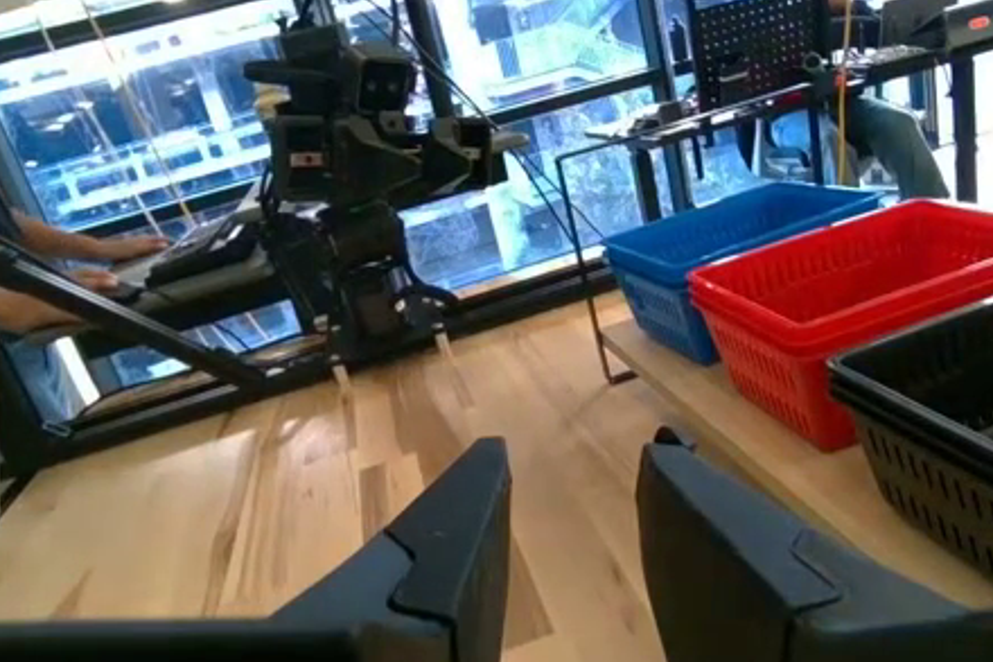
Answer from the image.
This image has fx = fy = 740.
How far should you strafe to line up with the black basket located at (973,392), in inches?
7.1 right
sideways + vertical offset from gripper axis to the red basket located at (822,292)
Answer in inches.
7.0 right and 2.8 down
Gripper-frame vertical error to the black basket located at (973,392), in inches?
2.7 down
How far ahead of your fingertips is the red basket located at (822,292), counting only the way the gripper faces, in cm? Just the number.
32.8
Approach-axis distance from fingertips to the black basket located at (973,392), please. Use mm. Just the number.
178
